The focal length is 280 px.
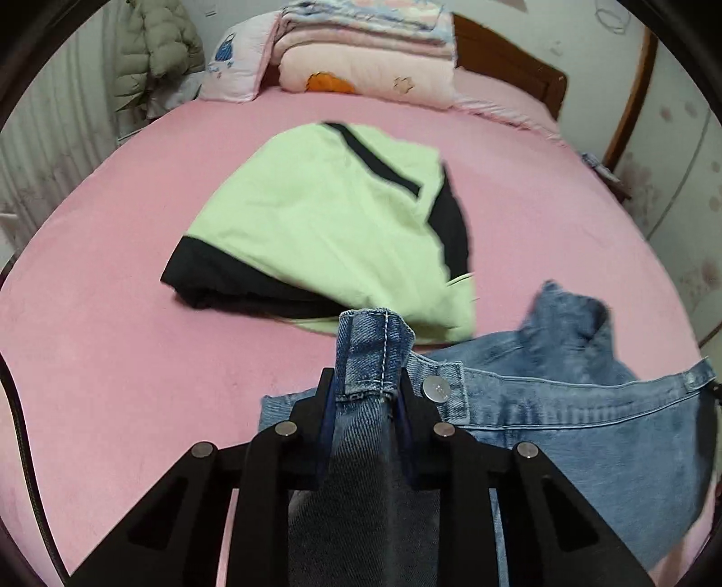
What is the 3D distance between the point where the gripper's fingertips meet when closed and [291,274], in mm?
95

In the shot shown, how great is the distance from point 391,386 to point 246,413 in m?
0.12

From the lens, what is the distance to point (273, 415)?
0.16 metres

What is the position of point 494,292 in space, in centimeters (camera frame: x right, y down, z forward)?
(14.2, -1.4, 27.1)

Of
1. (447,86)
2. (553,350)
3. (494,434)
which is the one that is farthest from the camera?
(447,86)

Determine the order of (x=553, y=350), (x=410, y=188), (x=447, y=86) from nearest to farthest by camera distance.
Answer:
(x=553, y=350), (x=410, y=188), (x=447, y=86)

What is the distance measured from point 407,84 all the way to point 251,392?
0.96 meters

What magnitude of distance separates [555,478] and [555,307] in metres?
0.25

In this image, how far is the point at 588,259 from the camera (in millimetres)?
359

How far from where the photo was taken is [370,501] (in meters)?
0.09

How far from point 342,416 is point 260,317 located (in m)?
0.14

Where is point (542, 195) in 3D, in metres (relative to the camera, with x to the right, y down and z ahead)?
(0.388, -0.236, 0.470)

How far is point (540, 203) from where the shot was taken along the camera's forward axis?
0.44m

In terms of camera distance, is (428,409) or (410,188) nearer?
(428,409)

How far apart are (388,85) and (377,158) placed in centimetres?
67.8

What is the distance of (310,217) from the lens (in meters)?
0.23

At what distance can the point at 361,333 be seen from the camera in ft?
0.39

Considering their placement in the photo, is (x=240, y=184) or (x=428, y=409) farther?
(x=240, y=184)

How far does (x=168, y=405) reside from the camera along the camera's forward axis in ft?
0.54

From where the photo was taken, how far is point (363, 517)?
8.1cm

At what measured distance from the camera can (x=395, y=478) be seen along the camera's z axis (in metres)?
0.09

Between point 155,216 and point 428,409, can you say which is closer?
point 428,409

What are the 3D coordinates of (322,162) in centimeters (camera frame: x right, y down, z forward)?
(-4.2, -16.0, 28.1)

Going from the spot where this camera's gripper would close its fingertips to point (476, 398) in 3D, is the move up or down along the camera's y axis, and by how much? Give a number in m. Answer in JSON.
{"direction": "down", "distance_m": 0.031}

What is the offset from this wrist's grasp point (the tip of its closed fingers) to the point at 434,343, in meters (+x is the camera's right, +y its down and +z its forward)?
(0.056, -0.007, 0.074)

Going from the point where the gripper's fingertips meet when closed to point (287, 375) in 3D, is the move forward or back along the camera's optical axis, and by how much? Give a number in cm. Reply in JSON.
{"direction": "forward", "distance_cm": 6.5}

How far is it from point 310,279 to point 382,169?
17.4 cm
